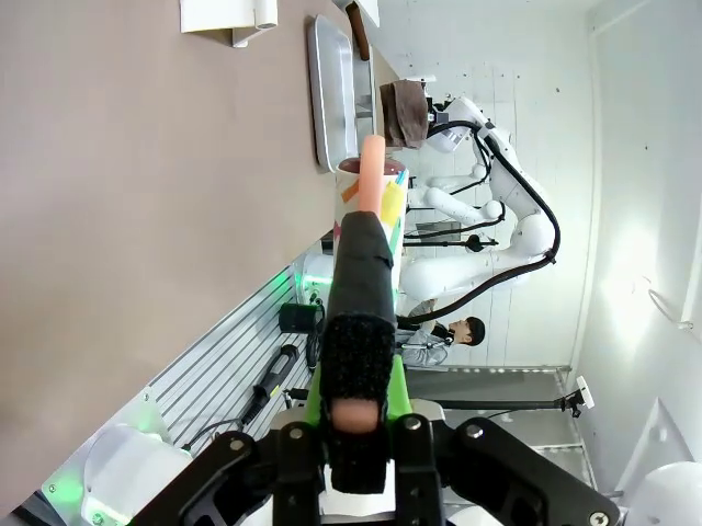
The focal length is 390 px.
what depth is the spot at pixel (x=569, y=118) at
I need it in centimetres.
Approximately 320.6 centimetres.
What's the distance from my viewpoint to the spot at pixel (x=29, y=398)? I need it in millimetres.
I'd estimate 204 millimetres.
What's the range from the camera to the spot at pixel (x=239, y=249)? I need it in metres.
It's roughly 0.517 metres from the lens.
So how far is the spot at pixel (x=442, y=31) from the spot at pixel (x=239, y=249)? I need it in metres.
Roughly 3.709 metres.
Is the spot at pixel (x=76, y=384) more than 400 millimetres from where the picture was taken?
No
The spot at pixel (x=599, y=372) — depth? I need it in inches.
Around 129.9 inches.
